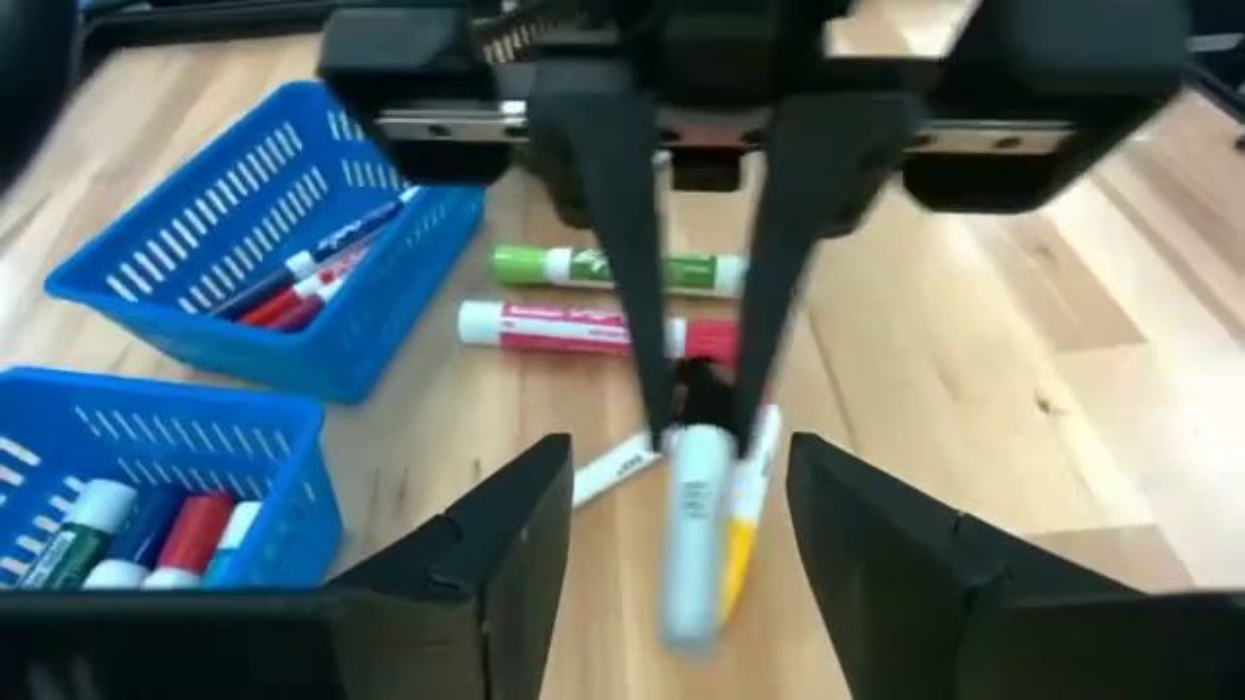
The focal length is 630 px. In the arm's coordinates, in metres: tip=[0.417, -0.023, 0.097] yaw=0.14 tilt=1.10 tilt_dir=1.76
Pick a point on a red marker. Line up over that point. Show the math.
Red marker: pixel (292, 294)
Going straight down, the gripper lands at: (686, 490)
Error right in the picture ≈ -0.165 m
Error up in the picture ≈ 0.147 m
Picture right, in the arm's axes = (cos(yaw), sin(yaw)) = (cos(0.14), sin(0.14)) = (0.990, 0.140)
Picture up, in the arm's axes = (-sin(yaw), cos(yaw)) = (-0.140, 0.990)
Move = error right · picture right + error up · picture up = -0.165 · (0.990, 0.140) + 0.147 · (-0.140, 0.990) = (-0.184, 0.122) m
Goal = tip + move = (0.417, -0.023) + (-0.184, 0.122) = (0.233, 0.099) m
Distance to move = √((-0.184)² + 0.122²) = 0.221 m
Lined up before moving (within 0.02 m)? 0.221 ≥ 0.02, so no
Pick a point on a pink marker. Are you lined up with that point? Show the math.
Pink marker: pixel (526, 327)
Going straight down, the gripper lands at: (686, 490)
Error right in the picture ≈ -0.060 m
Error up in the picture ≈ 0.122 m
Picture right, in the arm's axes = (cos(yaw), sin(yaw)) = (cos(0.14), sin(0.14)) = (0.990, 0.140)
Picture up, in the arm's axes = (-sin(yaw), cos(yaw)) = (-0.140, 0.990)
Move = error right · picture right + error up · picture up = -0.060 · (0.990, 0.140) + 0.122 · (-0.140, 0.990) = (-0.076, 0.112) m
Goal = tip + move = (0.417, -0.023) + (-0.076, 0.112) = (0.341, 0.089) m
Distance to move = √((-0.076)² + 0.112²) = 0.135 m
Lined up (within 0.02 m)? 0.135 ≥ 0.02, so no
